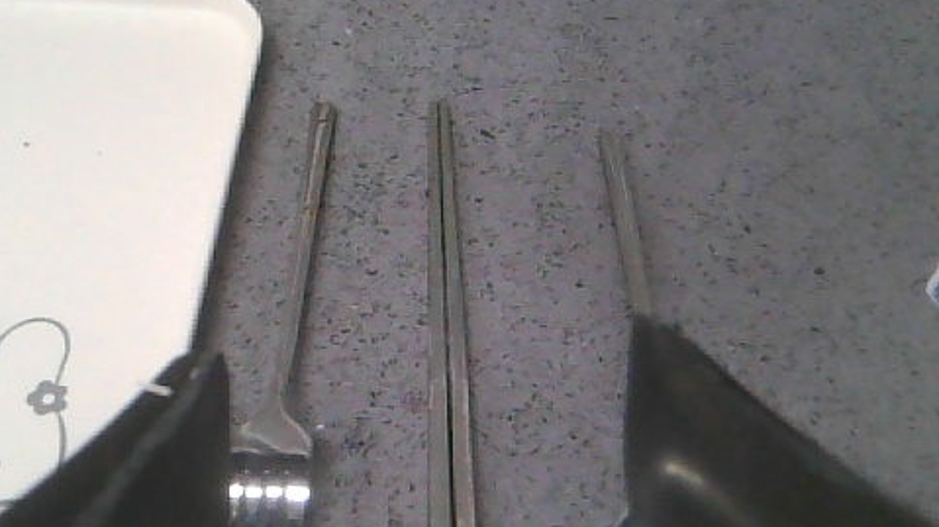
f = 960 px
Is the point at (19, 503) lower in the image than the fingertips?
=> Yes.
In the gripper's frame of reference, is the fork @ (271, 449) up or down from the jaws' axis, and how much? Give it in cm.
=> Down 11.0cm.
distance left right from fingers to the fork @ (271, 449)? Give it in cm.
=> Left 4.6cm.
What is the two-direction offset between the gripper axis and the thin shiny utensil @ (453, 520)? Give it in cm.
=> Right 0.7cm, down 12.0cm.
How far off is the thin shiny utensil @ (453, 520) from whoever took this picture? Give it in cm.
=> Roughly 27.1cm.
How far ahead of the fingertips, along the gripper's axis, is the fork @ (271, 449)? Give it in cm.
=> Roughly 13.7cm.
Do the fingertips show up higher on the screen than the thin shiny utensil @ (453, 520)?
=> Yes.
